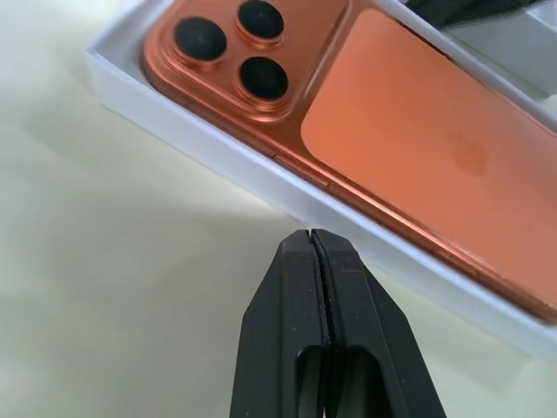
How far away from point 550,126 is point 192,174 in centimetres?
13.9

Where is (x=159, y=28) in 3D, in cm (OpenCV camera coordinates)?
(-3.2, -4.9, 9.2)

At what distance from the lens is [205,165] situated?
10.4 cm

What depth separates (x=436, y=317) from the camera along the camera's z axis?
116mm

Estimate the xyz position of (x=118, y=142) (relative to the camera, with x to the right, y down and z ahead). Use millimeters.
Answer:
(-47, -20, 101)

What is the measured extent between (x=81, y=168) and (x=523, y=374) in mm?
161

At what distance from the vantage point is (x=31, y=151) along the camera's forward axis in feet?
0.304

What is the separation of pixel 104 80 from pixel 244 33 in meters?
0.040

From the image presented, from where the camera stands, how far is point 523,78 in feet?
0.559

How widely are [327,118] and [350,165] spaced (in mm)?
15

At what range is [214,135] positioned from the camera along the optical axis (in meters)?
0.092

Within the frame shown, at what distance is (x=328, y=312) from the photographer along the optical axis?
63mm

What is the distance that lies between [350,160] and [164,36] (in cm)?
6.0

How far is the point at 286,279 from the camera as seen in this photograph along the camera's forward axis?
0.068 metres

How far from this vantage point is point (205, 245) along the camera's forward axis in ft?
0.327

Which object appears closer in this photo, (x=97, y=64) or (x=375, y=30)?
(x=97, y=64)

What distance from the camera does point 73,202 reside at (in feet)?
0.301

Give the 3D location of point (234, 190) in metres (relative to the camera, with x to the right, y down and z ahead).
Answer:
(-0.014, -0.006, 0.107)

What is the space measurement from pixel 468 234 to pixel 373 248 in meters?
0.028
